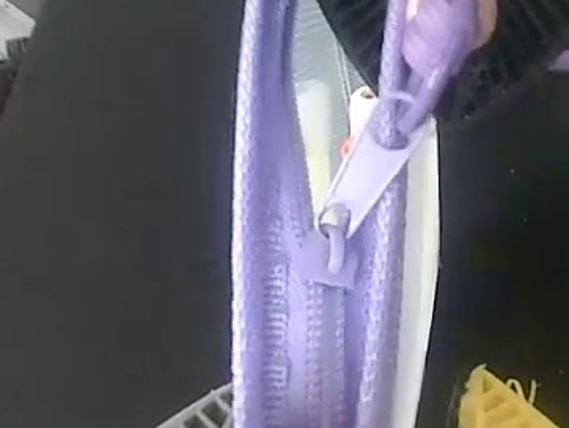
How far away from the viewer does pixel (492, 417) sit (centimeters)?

12.1 centimeters

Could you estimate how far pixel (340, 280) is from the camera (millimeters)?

125 millimeters

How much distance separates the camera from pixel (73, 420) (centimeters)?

44.4 centimeters

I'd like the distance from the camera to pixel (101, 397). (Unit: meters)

0.437 meters

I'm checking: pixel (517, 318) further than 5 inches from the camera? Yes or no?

Yes

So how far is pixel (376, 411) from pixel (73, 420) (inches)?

14.4 inches

